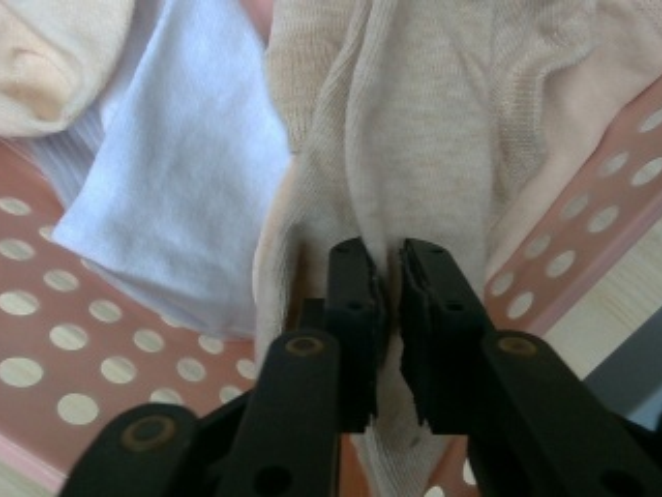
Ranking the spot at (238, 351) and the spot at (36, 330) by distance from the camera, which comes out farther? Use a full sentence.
Given the spot at (238, 351) and the spot at (36, 330), the farther one from the lens is the spot at (238, 351).
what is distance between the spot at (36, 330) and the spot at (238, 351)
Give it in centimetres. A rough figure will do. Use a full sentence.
The actual distance between the spot at (36, 330) and the spot at (238, 351) is close to 6 cm.
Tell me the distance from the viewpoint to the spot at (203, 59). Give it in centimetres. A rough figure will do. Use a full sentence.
By my estimate, the spot at (203, 59) is 13 cm from the camera.
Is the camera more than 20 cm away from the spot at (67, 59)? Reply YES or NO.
NO.
